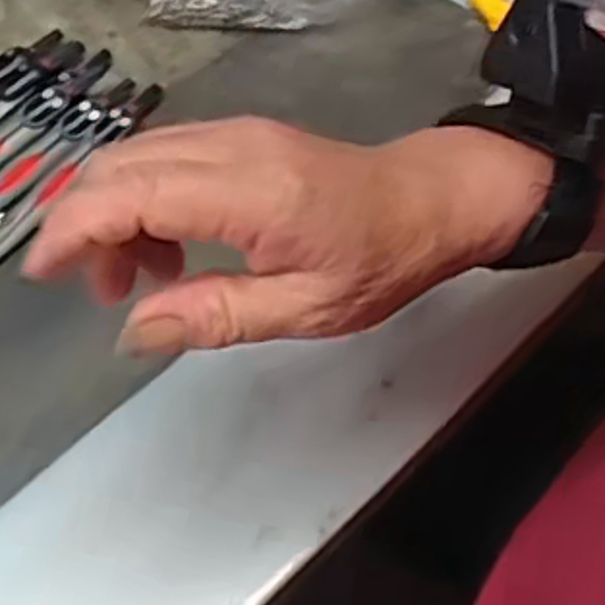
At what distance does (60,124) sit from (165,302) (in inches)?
8.93

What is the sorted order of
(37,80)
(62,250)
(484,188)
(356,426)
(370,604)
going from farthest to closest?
(370,604) > (37,80) > (356,426) > (484,188) > (62,250)

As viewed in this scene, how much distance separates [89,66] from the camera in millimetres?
521

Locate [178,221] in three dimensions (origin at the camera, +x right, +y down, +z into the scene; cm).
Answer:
(-3.2, -2.1, 28.4)

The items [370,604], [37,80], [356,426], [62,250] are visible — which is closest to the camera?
[62,250]

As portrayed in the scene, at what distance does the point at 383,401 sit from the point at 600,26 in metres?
0.178

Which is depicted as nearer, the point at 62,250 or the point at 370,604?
the point at 62,250

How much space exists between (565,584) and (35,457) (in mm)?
208

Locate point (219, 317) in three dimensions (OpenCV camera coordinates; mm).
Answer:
(-23, 4, 304)

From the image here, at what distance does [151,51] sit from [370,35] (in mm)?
109

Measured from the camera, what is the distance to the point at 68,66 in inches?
20.09

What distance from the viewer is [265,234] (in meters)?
0.290

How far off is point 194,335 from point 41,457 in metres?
0.163

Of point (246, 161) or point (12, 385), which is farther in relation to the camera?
point (12, 385)

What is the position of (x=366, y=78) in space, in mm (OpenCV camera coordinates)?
(31, -109, 522)

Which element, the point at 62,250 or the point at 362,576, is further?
the point at 362,576

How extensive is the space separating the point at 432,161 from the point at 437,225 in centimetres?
2.7

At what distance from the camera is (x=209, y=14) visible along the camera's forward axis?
1.772 feet

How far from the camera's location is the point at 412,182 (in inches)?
12.55

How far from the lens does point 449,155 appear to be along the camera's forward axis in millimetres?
334

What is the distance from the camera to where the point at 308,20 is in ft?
1.746

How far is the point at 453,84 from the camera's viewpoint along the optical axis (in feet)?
1.728

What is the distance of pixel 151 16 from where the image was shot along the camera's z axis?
546mm
